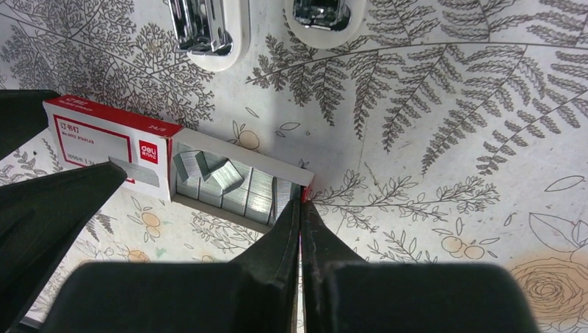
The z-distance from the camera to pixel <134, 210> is 19.8 centimeters.
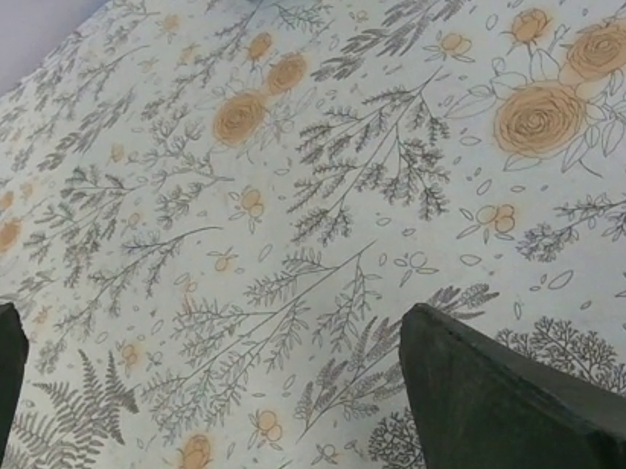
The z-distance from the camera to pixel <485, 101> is 34.2 centimeters.
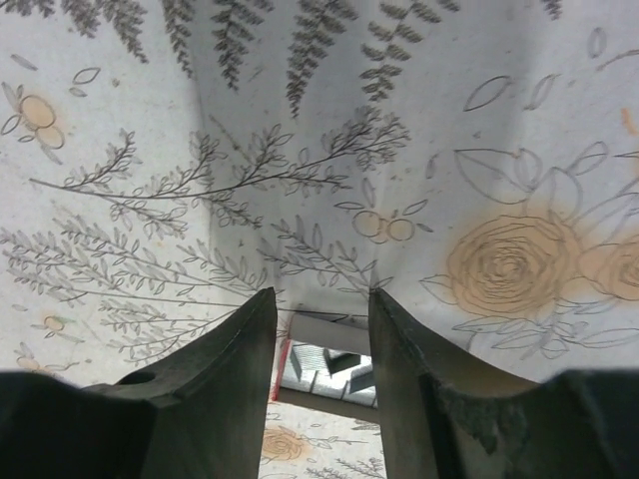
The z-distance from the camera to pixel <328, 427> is 19.6 centimeters.
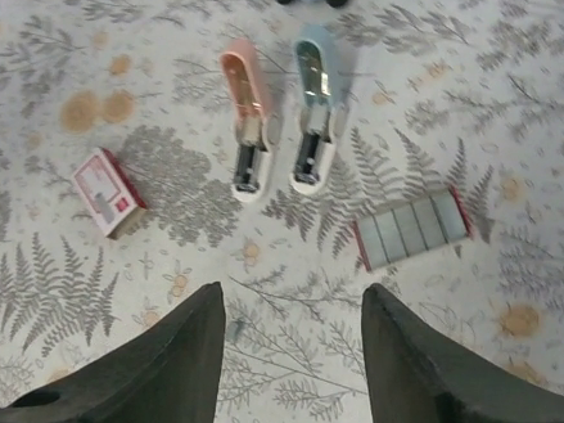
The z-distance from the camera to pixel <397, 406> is 9.4 centimeters.
